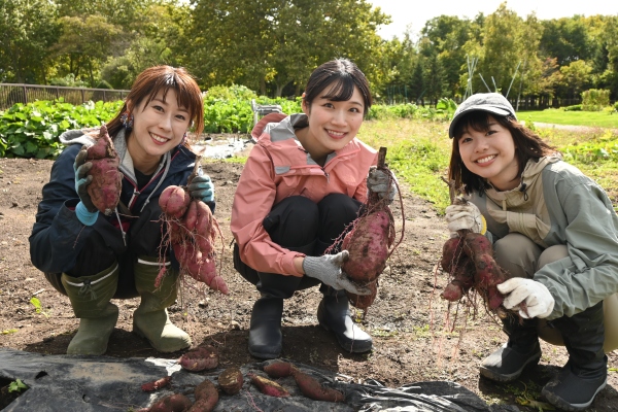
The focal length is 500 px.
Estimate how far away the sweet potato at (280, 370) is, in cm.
171.6
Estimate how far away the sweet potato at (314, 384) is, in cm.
160.8
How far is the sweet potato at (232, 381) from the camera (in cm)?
156.9
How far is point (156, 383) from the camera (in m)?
1.591
